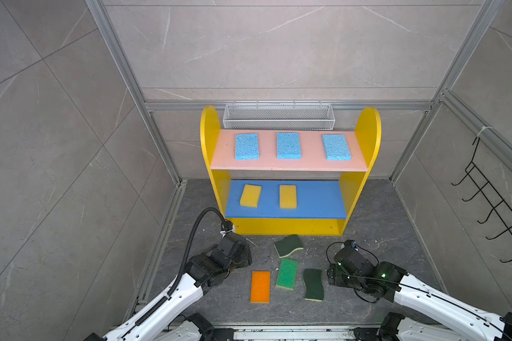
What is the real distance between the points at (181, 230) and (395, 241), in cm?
95.6
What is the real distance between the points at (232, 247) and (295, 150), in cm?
36.0
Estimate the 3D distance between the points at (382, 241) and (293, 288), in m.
0.450
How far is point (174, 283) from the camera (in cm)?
49.0
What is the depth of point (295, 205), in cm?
92.4
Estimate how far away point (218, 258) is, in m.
0.575
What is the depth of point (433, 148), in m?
0.973
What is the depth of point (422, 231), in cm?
107.5
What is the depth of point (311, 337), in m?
0.764
